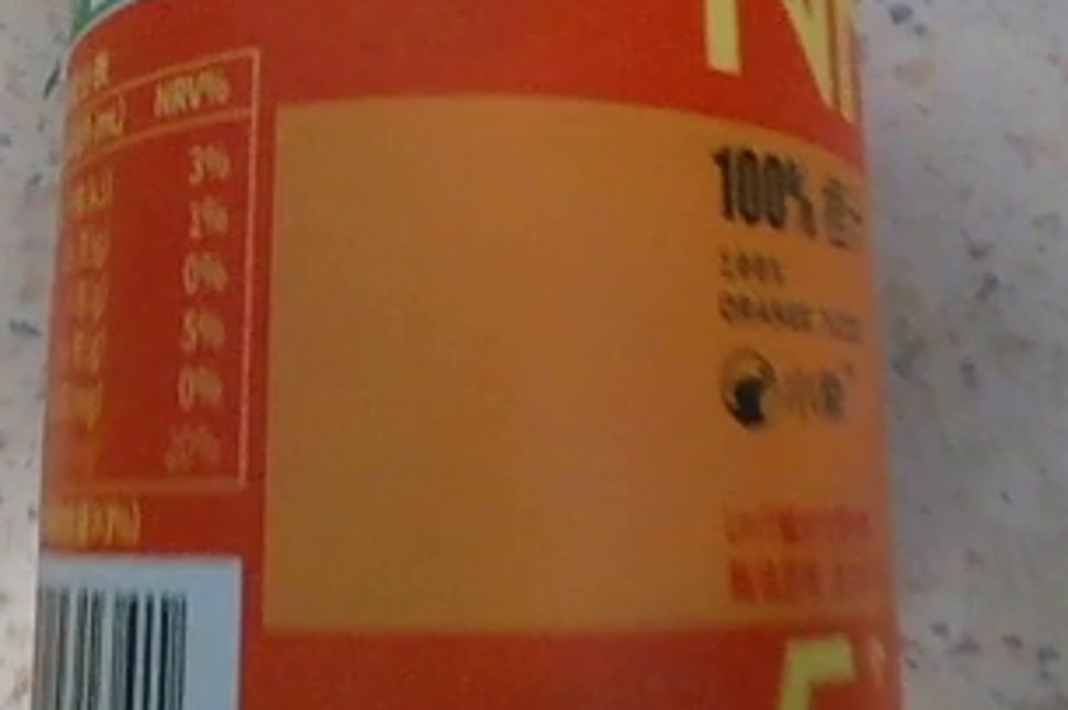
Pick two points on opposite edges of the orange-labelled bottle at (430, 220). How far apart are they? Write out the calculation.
Physical size ~ 5.1 cm
Edge pixels: (61, 220), (870, 220)
Size in the image = 870 - 61 = 809 px
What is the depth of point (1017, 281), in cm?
12.5
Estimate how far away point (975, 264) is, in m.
0.125
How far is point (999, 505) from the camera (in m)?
0.123
